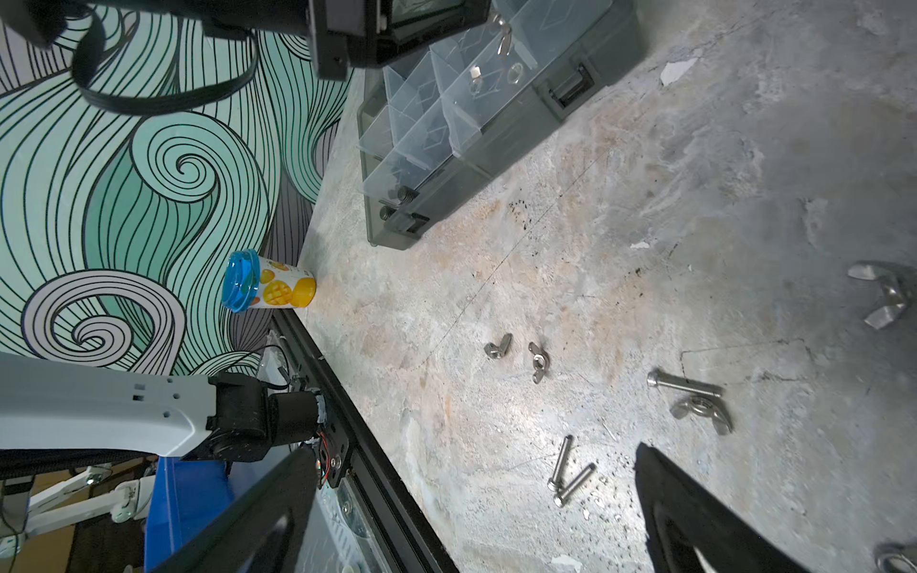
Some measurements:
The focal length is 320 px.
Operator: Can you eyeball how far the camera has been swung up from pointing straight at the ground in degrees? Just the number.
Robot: 45
